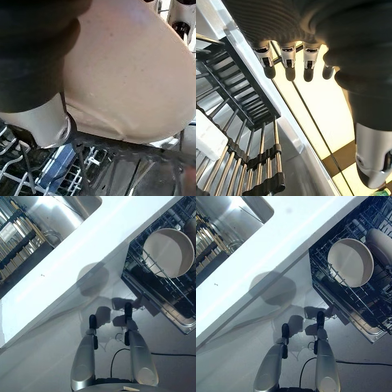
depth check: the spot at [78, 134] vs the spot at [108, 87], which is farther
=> the spot at [78, 134]
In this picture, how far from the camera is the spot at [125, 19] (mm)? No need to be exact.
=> 77mm
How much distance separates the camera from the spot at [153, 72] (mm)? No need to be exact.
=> 90mm
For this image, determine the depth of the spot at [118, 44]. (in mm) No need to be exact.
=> 83mm
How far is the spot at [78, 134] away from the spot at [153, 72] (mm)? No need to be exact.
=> 65mm
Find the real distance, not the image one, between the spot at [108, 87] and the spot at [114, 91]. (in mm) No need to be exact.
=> 4mm
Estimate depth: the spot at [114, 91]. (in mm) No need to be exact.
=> 97mm
